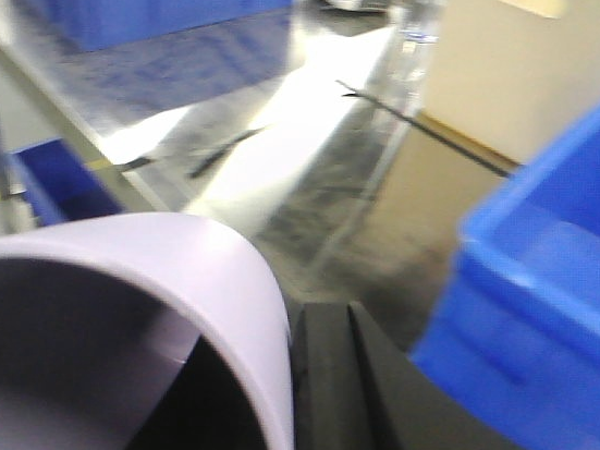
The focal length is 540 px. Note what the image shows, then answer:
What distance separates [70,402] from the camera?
12.7 centimetres

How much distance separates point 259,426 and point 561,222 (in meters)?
0.57

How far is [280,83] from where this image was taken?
786 millimetres

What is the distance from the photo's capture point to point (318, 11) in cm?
101.5

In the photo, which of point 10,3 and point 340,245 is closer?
point 340,245

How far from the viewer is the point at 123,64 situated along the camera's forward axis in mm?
731

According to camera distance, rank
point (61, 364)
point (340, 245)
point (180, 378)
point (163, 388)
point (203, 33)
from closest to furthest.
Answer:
1. point (180, 378)
2. point (61, 364)
3. point (163, 388)
4. point (340, 245)
5. point (203, 33)

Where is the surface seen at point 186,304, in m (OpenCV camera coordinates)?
(-0.016, 0.012, 0.078)

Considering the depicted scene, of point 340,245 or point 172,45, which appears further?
point 172,45

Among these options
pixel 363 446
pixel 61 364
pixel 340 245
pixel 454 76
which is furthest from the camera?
pixel 454 76

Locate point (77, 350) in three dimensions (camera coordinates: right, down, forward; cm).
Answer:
(-5.5, 3.1, 13.2)

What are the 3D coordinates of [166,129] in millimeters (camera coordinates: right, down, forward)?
(-160, -115, 633)

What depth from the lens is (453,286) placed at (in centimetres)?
33.0

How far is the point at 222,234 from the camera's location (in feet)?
0.41

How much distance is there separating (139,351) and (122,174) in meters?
0.42

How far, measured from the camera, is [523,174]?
37.8 cm

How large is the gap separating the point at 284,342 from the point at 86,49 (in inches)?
29.65

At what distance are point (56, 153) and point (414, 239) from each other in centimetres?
87.4

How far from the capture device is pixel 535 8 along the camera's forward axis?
1.939ft

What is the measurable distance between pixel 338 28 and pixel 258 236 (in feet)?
1.91

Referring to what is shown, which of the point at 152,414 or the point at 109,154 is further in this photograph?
the point at 109,154

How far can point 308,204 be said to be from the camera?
1.923 feet

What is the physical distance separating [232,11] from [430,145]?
1.385ft
